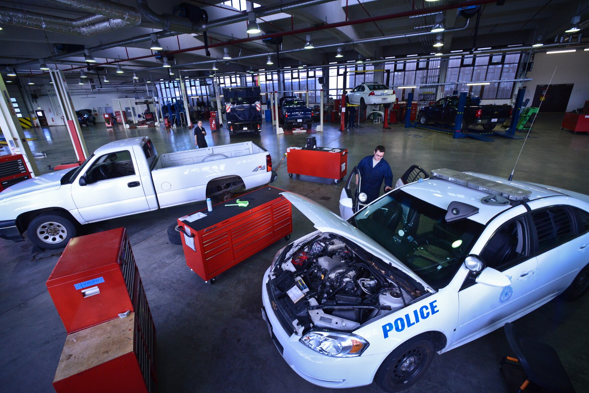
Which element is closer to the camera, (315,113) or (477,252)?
(477,252)

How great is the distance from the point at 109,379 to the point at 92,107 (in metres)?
44.1

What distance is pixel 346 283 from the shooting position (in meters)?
2.53

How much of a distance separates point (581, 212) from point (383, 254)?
7.64ft

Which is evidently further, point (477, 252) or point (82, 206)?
point (82, 206)

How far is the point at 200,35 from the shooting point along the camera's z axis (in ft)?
40.7

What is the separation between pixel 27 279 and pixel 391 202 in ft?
17.8

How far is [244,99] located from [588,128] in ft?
61.6

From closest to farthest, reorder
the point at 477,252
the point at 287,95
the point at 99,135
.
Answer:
the point at 477,252
the point at 99,135
the point at 287,95

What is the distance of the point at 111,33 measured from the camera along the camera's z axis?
10.8 meters

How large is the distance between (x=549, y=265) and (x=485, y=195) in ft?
2.81

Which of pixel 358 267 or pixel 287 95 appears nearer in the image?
pixel 358 267

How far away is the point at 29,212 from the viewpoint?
438 cm

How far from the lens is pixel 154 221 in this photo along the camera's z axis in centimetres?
571

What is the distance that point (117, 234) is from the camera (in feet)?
7.93

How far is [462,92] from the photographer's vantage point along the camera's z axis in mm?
12028

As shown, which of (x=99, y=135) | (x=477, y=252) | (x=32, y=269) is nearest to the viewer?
(x=477, y=252)

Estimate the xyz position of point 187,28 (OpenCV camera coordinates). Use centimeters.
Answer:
(-354, -556, 828)

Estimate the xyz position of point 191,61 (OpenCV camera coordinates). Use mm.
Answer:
(-8019, -10547, 19645)

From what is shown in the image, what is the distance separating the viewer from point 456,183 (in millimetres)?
2940

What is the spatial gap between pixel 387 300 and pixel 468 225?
3.37ft

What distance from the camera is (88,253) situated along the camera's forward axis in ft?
6.90

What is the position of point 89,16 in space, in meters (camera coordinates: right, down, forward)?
(-5.22, -4.57, 6.27)
